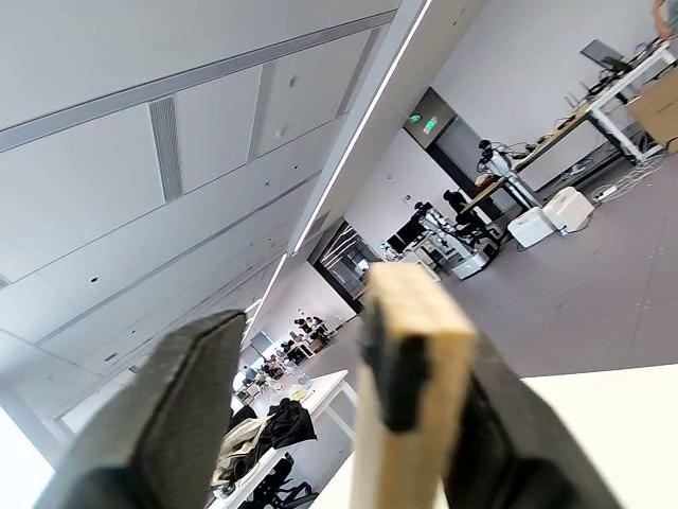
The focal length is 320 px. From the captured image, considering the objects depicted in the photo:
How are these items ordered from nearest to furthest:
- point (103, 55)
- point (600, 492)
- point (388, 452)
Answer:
point (600, 492), point (388, 452), point (103, 55)

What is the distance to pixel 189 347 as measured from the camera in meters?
0.070

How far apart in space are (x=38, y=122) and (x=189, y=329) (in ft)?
7.299

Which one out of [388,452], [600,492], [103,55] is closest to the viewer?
[600,492]

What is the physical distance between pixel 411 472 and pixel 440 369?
1.00 inches

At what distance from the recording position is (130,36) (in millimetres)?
1569

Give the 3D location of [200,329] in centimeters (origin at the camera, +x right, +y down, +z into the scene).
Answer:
(-3.2, 1.2, 7.7)

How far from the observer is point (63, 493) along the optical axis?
4.8 centimetres

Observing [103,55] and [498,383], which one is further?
[103,55]

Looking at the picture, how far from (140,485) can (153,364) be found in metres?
0.023

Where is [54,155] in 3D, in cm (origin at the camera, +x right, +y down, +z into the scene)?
(-155.0, -68.4, 175.9)

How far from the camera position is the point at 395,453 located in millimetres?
67

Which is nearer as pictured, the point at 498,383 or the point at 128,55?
the point at 498,383

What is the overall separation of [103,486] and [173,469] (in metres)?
0.014

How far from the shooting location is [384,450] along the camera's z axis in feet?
0.222

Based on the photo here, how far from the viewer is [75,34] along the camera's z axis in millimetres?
1400

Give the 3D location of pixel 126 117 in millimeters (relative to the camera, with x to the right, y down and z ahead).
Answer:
(-1223, -948, 1879)

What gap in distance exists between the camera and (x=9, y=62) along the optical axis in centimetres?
129.6

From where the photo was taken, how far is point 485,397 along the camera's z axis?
6.0 centimetres

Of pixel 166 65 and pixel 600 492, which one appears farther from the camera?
pixel 166 65

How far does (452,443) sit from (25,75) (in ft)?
7.003

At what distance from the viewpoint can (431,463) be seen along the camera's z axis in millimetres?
67
